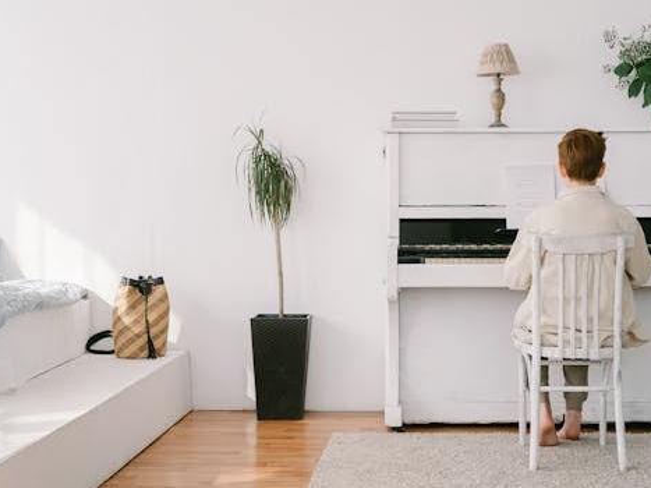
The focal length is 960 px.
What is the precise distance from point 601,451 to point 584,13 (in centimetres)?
208

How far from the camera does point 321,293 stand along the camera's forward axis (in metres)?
4.69

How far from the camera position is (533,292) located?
11.0 feet

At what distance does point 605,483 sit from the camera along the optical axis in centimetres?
327

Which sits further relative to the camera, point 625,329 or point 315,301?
point 315,301

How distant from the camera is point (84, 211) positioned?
480cm

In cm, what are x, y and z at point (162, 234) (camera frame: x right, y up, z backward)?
(-80, 4, -476)

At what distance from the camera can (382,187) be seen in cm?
464

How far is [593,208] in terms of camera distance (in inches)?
136

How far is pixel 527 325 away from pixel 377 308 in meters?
1.27

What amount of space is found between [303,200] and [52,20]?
1536 mm

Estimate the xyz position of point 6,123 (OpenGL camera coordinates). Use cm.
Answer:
(-159, 60, -484)

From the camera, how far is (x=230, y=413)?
469 centimetres

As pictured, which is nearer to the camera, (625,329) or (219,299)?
(625,329)

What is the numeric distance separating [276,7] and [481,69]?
106 centimetres

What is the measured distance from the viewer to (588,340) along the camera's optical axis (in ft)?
11.0

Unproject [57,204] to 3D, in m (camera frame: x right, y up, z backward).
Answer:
(-1.33, 0.20, -4.83)

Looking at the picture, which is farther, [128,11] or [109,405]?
[128,11]

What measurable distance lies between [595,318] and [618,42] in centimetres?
175

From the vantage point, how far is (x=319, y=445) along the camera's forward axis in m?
4.01

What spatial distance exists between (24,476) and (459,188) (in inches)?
85.1
